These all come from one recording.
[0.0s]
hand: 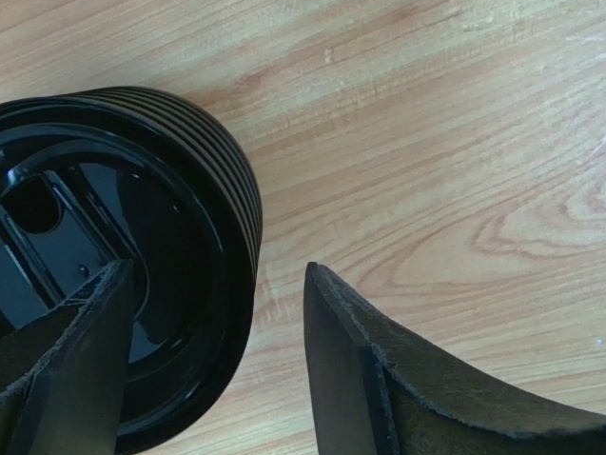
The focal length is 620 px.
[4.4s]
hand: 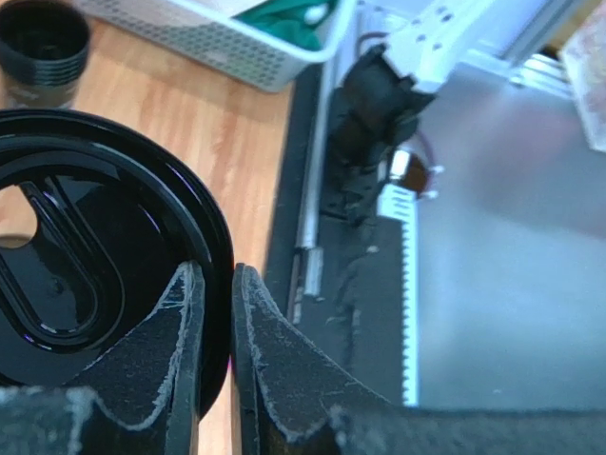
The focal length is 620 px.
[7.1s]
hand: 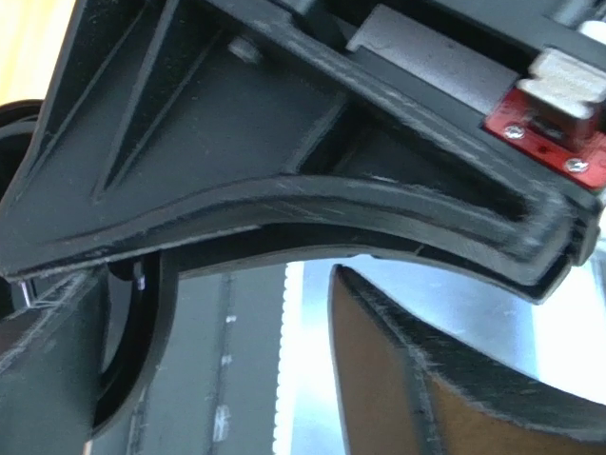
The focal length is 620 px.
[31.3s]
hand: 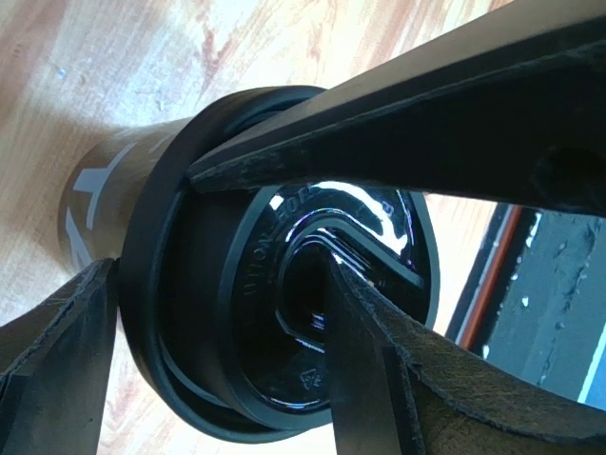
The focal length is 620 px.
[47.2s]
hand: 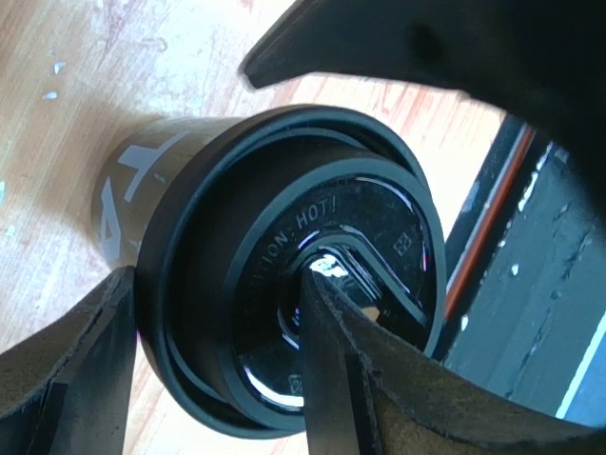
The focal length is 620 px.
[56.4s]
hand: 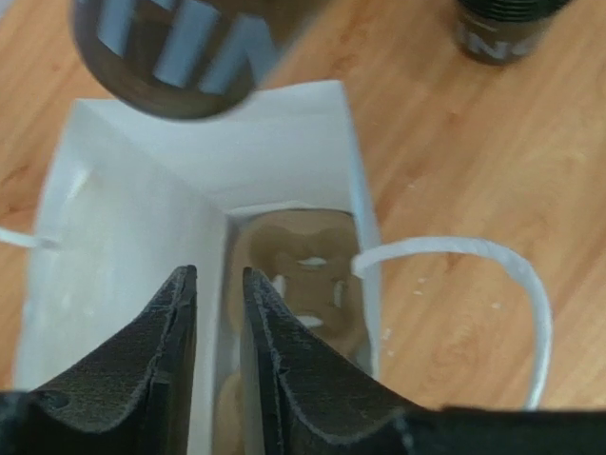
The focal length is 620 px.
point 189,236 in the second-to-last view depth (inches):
5.3
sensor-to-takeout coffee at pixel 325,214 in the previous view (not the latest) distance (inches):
5.6
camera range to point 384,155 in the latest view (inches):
19.9
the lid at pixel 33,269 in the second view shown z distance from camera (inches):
5.7
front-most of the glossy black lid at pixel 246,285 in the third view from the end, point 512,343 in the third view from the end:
glossy black lid at pixel 246,285 in the third view from the end
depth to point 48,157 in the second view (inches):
5.2
